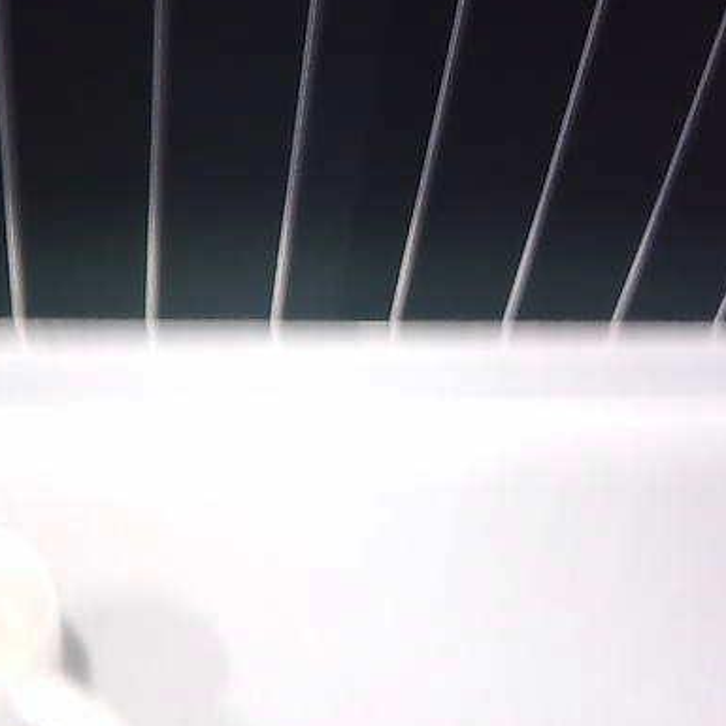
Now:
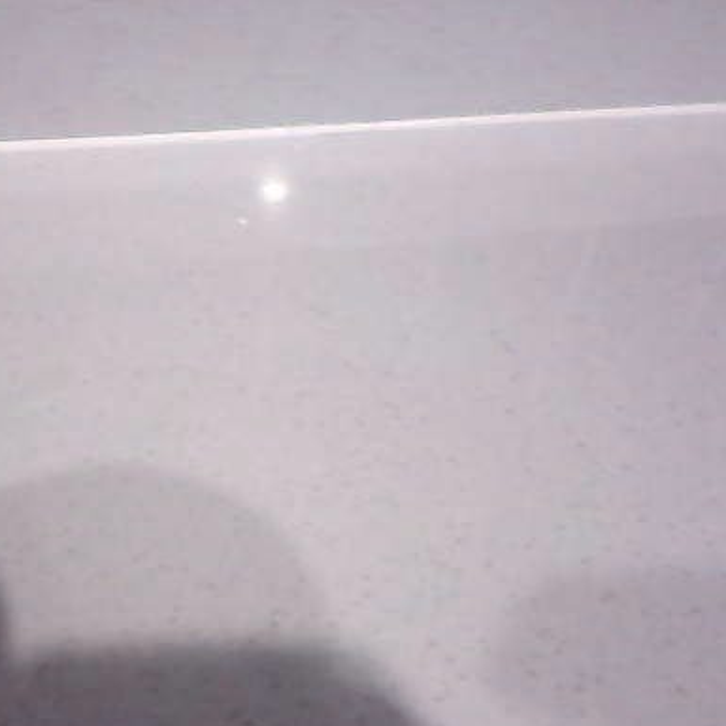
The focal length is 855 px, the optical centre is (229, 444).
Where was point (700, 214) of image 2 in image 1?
[494, 475]
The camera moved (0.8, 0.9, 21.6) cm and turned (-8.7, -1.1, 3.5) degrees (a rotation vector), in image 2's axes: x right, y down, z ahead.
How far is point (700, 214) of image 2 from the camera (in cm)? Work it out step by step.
In image 1: (494, 475)
Lens distortion: small
With the camera's turn undone = (494, 475) rotated by (8.7, 1.1, -3.5) degrees = (512, 328)
Shift in x = 512 - 700 = -188 px
Pixels from centre = 512 - 229 = 283 px
Depth = (focal length × move right - pixels from centre × move ahead) / shift = (855 × 0.8 - 283 × 21.6) / (-188) = (684 - 6112.8) / (-188) = -5428.8 / (-188) = 28.9 cm
